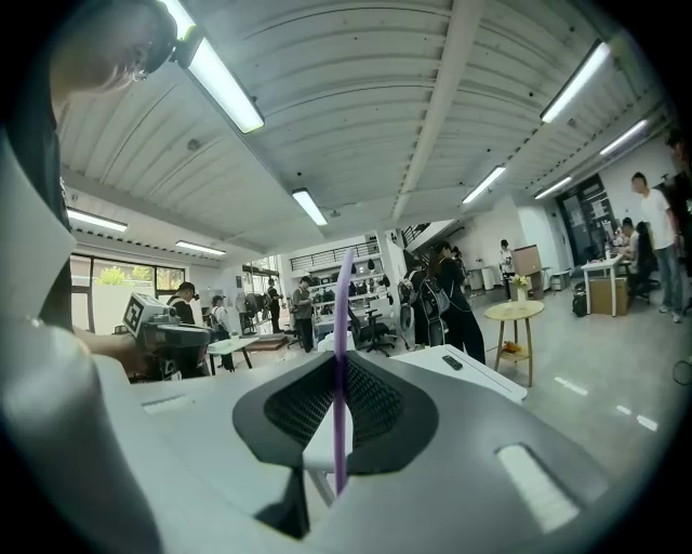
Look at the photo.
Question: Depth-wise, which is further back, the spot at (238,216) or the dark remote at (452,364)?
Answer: the spot at (238,216)

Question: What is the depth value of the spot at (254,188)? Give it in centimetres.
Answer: 208.5 centimetres

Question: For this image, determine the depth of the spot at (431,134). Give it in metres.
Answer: 1.379 metres

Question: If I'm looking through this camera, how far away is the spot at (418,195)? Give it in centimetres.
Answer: 311.9 centimetres

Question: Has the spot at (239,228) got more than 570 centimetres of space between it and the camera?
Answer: no

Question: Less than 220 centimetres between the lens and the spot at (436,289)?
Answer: yes

